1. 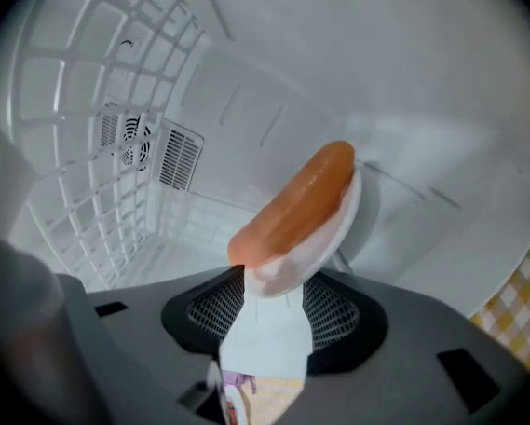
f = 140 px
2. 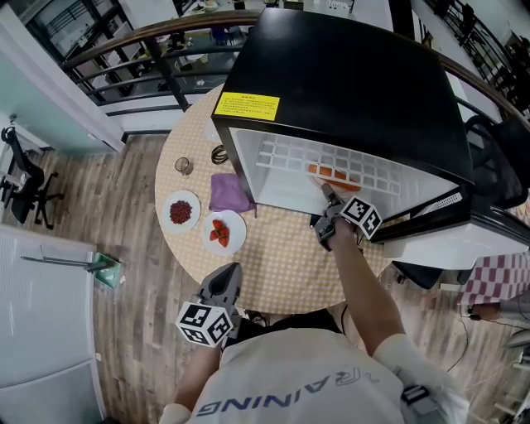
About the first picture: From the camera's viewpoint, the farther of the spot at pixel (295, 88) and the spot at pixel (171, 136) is the spot at pixel (171, 136).
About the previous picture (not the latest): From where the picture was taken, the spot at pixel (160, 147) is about 158 millimetres away.
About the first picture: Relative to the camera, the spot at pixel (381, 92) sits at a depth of 104 millimetres.
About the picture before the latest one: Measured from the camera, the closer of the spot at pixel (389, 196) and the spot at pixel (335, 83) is the spot at pixel (335, 83).
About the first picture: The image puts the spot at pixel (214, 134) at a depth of 154 millimetres.
